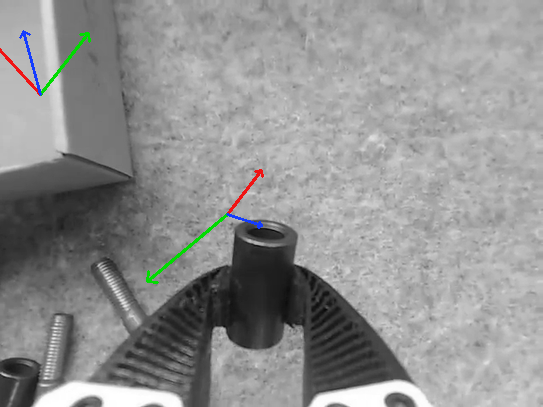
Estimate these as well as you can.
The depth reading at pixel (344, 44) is 7in.
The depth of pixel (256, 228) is 5in.
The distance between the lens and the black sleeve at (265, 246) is 4in.
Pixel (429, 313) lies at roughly 7in from the camera.
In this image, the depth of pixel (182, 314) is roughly 4in.
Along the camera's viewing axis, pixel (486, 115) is 7in out.
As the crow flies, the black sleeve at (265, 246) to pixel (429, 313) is 4in.
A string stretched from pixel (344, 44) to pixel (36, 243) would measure 7in.
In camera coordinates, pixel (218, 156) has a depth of 7in.
